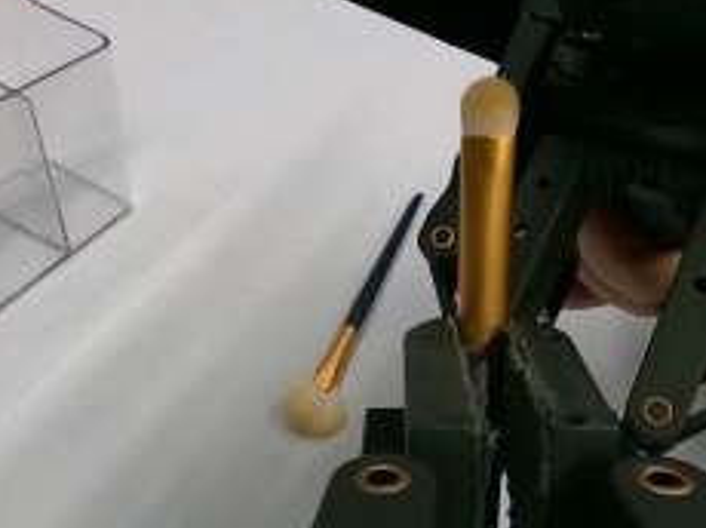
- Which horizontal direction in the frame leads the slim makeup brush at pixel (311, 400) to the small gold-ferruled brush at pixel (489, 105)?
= right
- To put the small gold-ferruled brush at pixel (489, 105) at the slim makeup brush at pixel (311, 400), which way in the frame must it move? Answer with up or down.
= down
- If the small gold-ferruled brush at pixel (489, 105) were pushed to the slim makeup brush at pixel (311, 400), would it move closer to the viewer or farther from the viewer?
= farther
